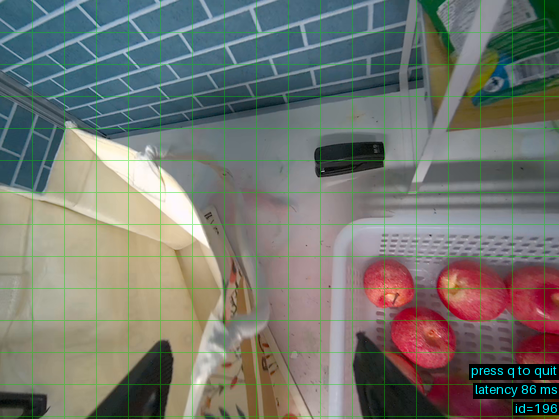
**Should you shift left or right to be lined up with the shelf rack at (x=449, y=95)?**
right

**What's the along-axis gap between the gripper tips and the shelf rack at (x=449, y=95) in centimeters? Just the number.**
13.7

